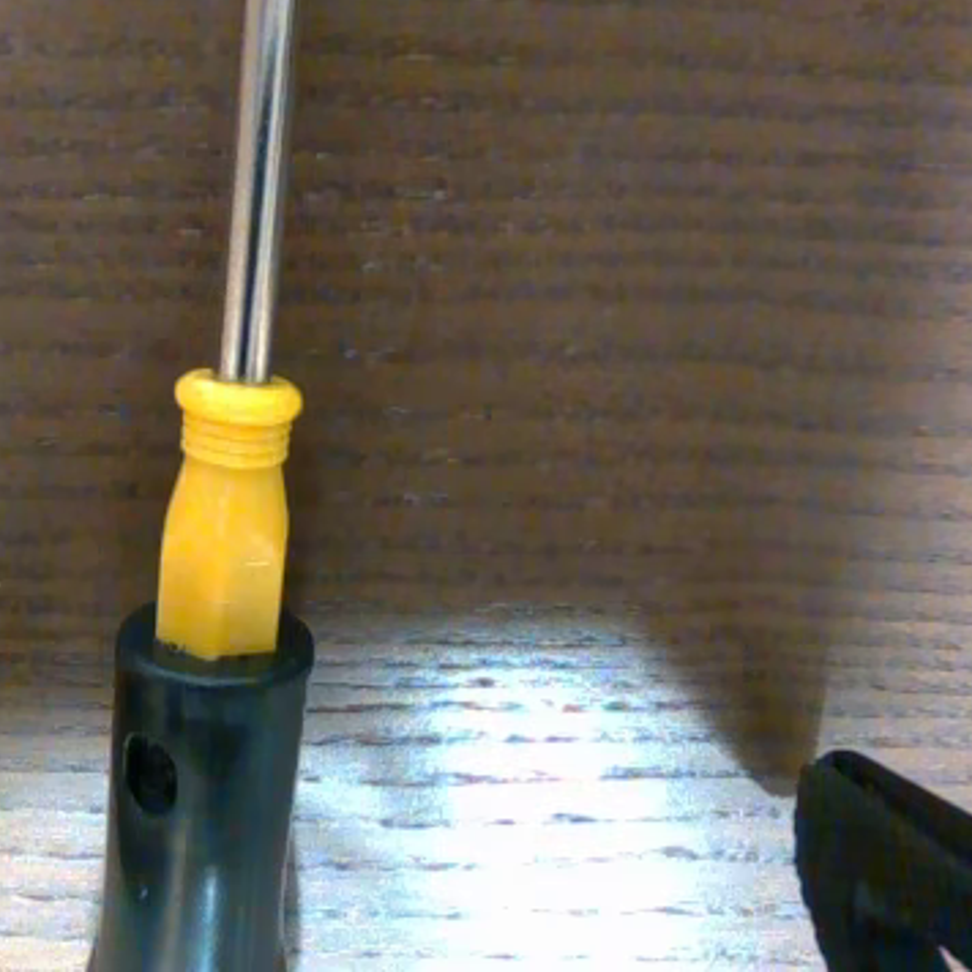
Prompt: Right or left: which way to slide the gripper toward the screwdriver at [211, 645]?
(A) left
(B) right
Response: A

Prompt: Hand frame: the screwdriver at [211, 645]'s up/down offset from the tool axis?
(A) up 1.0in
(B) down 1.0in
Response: A

